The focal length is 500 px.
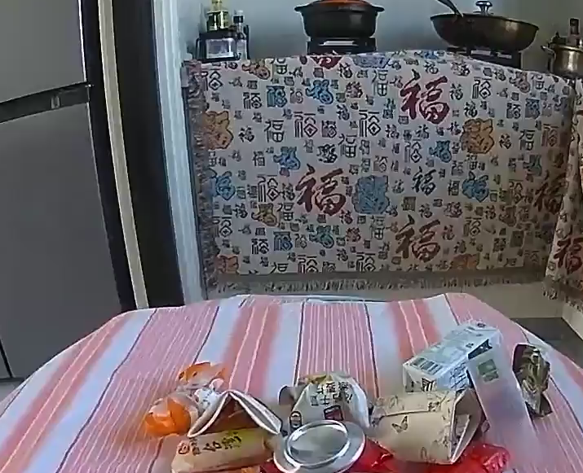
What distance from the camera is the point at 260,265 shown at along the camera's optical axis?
4.081 ft

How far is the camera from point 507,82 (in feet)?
3.617

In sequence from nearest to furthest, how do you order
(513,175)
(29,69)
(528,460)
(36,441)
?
(528,460)
(36,441)
(29,69)
(513,175)

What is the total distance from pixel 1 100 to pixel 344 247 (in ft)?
3.036

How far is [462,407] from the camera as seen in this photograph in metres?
0.349

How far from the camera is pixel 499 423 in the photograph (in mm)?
332

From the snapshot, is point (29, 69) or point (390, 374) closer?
point (390, 374)

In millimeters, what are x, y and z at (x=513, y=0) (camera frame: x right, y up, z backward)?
(776, 915, -1568)

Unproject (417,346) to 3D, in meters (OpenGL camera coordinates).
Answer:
(0.140, -0.119, -0.532)

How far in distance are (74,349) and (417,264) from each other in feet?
2.995

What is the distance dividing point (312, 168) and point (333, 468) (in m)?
0.921

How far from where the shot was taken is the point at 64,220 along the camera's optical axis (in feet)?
3.712

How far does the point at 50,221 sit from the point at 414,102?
2.949 ft

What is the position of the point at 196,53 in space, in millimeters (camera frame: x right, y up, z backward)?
(-242, 488, -1233)

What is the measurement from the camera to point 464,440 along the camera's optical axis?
334 millimetres

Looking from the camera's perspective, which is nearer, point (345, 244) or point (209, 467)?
point (209, 467)

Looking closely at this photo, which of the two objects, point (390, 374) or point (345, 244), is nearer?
point (390, 374)

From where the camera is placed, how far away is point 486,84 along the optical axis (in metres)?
1.105

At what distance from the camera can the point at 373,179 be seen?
1.176m

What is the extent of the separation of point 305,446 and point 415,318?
304 mm

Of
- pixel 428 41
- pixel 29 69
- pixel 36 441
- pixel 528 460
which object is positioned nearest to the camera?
pixel 528 460

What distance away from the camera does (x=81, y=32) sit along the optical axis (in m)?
1.012

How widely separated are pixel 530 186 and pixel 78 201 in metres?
1.107
